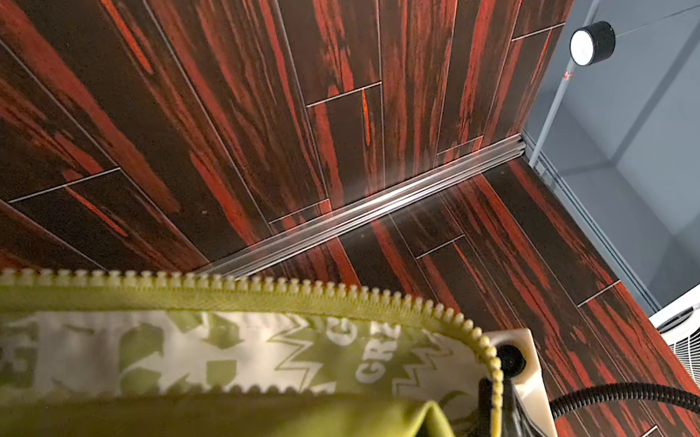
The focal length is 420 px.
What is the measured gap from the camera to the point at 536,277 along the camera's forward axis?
75.3cm

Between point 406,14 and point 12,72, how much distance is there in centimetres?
39.0

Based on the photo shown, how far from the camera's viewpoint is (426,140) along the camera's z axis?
780mm

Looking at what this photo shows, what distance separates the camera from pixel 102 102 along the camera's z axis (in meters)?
0.51

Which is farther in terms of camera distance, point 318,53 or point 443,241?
point 443,241

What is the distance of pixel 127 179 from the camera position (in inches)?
23.72

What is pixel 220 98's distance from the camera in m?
0.56

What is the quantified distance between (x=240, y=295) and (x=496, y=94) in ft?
2.39

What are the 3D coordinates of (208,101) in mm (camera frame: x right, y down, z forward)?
(-152, -125, 552)

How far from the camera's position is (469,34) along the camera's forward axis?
612 millimetres

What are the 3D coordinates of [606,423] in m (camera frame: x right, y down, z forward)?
(0.429, 0.325, 0.616)

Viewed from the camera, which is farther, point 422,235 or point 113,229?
point 422,235

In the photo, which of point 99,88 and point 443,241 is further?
point 443,241

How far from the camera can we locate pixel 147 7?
45.3 centimetres

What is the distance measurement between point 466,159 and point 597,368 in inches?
18.34

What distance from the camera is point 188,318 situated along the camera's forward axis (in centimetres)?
13.0

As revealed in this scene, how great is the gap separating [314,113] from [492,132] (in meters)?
0.41

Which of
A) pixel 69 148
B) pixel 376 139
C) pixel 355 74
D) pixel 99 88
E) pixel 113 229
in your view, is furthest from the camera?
pixel 376 139

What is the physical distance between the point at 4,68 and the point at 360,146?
0.41 meters

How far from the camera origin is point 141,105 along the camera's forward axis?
52.8 cm

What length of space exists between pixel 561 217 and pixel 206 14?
2.278 ft

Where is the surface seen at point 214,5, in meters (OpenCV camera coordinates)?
(-0.122, -0.193, 0.469)

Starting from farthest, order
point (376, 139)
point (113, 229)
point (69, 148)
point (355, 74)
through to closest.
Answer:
1. point (376, 139)
2. point (113, 229)
3. point (355, 74)
4. point (69, 148)
